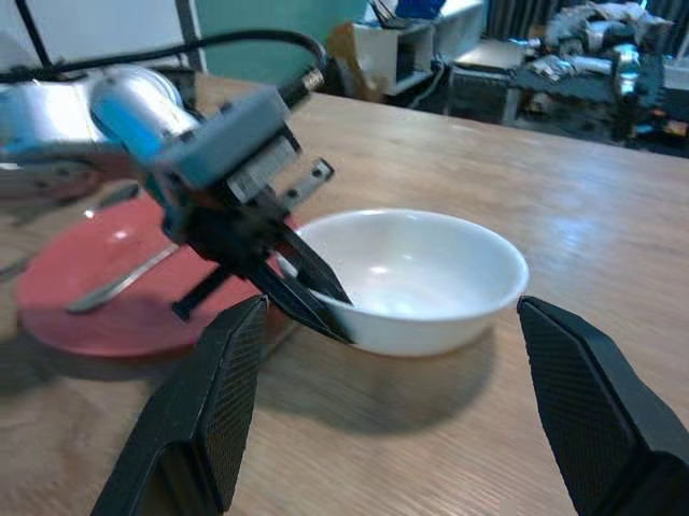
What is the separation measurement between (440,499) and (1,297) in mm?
323

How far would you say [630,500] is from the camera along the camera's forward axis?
66 mm

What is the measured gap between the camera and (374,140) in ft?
1.88

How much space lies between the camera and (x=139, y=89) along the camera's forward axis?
226mm

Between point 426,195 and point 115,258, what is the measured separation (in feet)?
0.97

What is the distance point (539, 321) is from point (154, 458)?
80 millimetres

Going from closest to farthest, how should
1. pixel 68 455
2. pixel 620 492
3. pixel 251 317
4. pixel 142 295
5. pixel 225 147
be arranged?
pixel 620 492 → pixel 251 317 → pixel 225 147 → pixel 68 455 → pixel 142 295

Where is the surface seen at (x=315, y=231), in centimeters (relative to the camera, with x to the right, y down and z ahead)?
(-1.9, -1.3, 29.7)

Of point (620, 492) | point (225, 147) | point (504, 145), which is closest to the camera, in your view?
point (620, 492)

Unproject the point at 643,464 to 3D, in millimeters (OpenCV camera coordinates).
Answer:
(43, 31, 62)

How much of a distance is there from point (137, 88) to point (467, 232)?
0.727 feet

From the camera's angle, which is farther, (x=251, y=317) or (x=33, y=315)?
(x=33, y=315)

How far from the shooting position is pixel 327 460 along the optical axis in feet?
0.70

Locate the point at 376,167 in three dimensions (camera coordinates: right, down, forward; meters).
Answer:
(0.038, -0.098, 0.508)

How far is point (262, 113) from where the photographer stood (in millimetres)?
185

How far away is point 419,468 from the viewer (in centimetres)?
21.1

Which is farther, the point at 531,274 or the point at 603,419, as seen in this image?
the point at 531,274

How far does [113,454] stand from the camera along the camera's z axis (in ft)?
0.71

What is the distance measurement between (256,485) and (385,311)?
13.3 cm

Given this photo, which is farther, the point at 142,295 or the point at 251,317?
the point at 142,295

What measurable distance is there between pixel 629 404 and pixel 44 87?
0.889 feet

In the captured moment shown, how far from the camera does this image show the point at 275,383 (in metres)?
0.25

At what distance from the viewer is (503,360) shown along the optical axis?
26.8cm
